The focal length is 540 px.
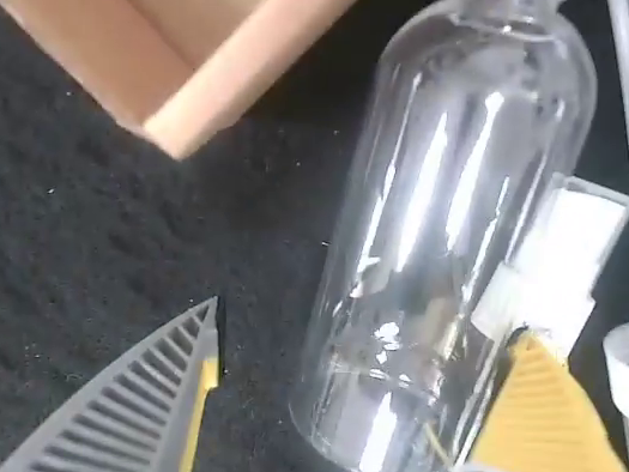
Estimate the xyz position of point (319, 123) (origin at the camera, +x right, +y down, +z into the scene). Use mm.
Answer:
(1, -29, 139)

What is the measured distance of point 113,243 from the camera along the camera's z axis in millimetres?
151

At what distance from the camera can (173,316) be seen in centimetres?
15.6

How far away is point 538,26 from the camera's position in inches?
3.82

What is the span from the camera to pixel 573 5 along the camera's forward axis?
0.13 meters

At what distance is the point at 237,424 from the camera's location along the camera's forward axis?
16.3cm

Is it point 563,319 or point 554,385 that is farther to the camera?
point 563,319

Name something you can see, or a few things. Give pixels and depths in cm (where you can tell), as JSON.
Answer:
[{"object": "uncapped bottle", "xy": [449, 222]}, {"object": "cardboard box", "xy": [222, 78], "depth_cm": 8.4}]

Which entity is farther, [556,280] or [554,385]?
[556,280]

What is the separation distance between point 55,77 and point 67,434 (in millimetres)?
96

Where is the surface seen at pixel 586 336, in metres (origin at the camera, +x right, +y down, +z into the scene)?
(0.071, 0.026, 0.147)

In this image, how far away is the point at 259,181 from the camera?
0.473ft

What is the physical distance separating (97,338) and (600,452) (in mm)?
131

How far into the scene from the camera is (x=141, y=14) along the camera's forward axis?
134 millimetres

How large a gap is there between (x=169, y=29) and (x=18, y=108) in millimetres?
48

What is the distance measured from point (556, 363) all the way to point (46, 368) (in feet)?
0.46

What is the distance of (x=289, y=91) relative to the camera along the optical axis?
0.451ft
